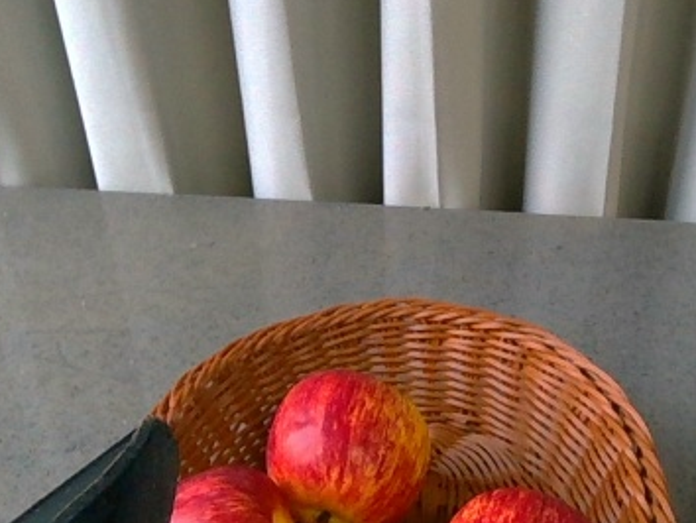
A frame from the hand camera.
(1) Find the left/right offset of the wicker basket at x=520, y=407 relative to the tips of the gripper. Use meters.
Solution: 0.047 meters right
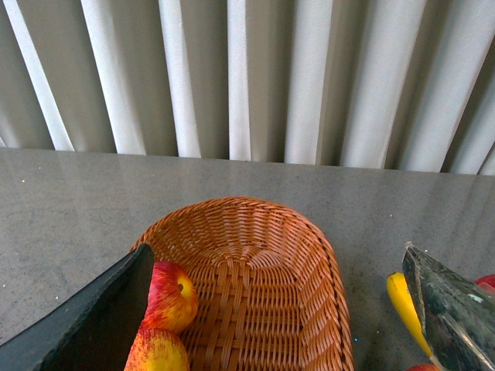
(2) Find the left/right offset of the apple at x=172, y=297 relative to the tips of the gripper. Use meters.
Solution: 0.076 meters left
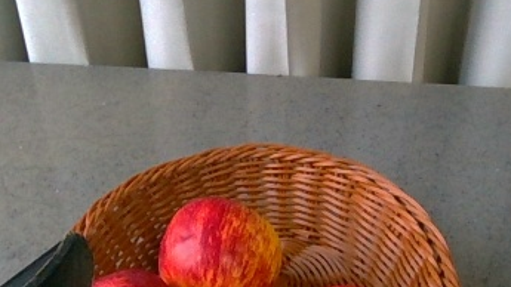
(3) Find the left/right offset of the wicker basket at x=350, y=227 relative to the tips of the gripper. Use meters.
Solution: 0.047 meters right
